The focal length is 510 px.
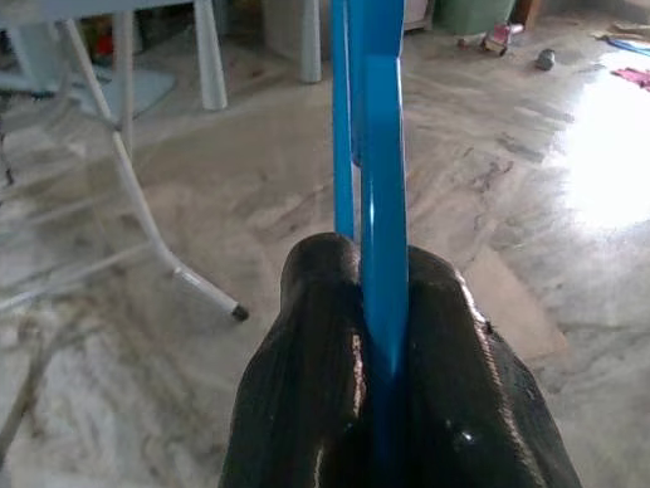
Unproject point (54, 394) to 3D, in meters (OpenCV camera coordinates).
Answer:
(-0.486, 0.270, 0.941)

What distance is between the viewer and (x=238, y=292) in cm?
112.7

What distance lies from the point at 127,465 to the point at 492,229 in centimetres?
98.5

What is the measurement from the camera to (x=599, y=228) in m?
1.36

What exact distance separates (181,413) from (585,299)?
897 millimetres

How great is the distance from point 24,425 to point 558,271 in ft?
3.79

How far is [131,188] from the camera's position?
0.99 meters

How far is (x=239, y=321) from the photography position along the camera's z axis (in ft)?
3.50

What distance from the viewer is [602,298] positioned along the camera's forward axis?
1.17m

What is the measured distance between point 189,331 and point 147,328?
85 millimetres

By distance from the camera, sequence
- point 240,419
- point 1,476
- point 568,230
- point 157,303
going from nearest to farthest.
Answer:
point 240,419, point 1,476, point 157,303, point 568,230

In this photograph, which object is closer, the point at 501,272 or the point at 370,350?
the point at 370,350

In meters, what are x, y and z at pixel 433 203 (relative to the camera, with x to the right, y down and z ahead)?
(0.299, -0.114, 1.409)

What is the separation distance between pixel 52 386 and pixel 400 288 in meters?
1.05

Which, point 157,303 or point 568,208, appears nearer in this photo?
point 157,303

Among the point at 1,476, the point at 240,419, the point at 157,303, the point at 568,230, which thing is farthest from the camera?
the point at 568,230

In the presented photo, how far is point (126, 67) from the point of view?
0.85 m

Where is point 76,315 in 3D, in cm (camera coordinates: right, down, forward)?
(-51.2, 14.5, 107.2)

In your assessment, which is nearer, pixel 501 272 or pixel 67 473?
pixel 67 473

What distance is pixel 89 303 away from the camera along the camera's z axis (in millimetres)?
1096

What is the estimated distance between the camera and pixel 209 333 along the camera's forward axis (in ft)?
3.42

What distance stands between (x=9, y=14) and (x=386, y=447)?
529 millimetres

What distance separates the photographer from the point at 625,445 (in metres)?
0.90
